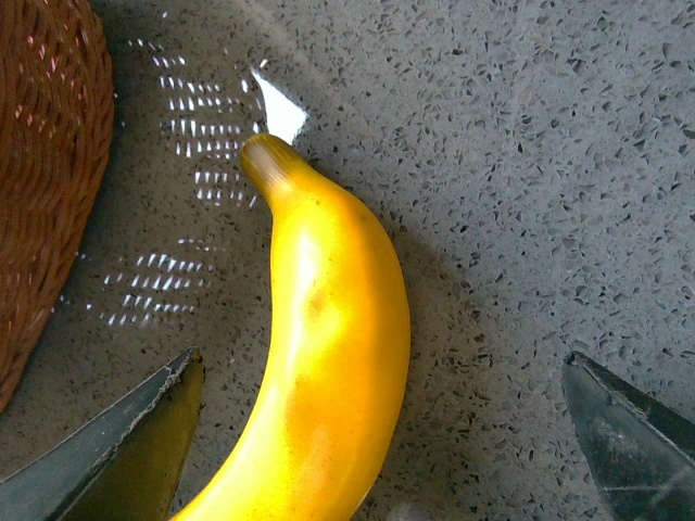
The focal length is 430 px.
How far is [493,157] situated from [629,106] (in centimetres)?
3.8

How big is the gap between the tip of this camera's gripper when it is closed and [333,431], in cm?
2.2

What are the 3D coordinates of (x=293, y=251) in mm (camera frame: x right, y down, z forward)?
(-15, -4, 117)

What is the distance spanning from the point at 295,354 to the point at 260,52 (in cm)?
11.7

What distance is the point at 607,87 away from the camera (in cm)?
12.2

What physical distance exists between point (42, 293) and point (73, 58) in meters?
0.092

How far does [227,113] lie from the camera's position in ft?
0.546

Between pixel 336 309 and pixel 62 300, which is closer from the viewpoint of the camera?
pixel 336 309

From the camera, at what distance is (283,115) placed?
0.158 metres

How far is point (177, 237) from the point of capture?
0.172 m

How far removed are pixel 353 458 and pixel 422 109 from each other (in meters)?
0.107

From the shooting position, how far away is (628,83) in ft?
0.393

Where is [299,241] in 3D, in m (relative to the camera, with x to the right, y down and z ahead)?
(-0.013, -0.007, 0.117)

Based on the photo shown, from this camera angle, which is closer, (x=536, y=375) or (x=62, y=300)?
(x=536, y=375)

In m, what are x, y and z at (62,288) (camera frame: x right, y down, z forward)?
(-0.127, 0.010, 0.191)

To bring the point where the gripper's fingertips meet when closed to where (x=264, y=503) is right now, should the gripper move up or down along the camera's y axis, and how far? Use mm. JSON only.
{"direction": "down", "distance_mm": 36}

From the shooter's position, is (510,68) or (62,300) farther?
(62,300)

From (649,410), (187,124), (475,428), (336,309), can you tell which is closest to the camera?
(649,410)

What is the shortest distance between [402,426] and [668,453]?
78 mm

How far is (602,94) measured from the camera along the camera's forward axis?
4.81 inches

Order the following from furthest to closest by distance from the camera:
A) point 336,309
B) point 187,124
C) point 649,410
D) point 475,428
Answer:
point 187,124
point 475,428
point 336,309
point 649,410

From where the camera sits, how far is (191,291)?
0.168 metres

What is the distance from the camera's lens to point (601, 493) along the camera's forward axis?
8.7cm

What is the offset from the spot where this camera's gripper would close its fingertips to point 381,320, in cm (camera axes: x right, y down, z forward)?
(0.1, -0.8, 1.0)

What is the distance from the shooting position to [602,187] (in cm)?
12.1

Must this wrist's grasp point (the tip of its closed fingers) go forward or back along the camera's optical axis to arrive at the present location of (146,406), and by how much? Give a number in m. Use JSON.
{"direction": "back", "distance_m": 0.024}

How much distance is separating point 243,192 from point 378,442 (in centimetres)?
10.1
